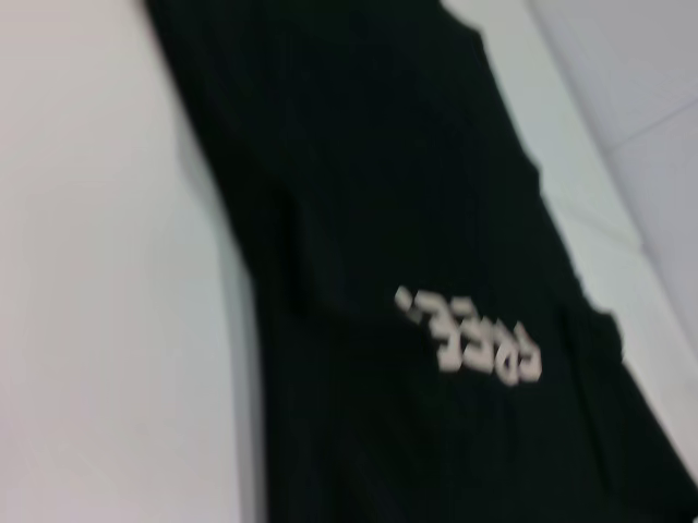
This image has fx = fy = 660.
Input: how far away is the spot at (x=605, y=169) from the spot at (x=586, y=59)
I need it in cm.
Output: about 20.1 cm
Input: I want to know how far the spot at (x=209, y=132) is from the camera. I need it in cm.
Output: about 35.2 cm
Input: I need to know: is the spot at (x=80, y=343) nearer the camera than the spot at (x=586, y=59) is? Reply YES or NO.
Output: YES
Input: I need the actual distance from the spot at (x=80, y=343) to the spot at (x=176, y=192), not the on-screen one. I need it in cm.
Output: about 9.8 cm
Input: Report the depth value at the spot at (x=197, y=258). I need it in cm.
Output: about 30.5 cm
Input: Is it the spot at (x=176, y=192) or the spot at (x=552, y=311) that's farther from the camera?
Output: the spot at (x=552, y=311)
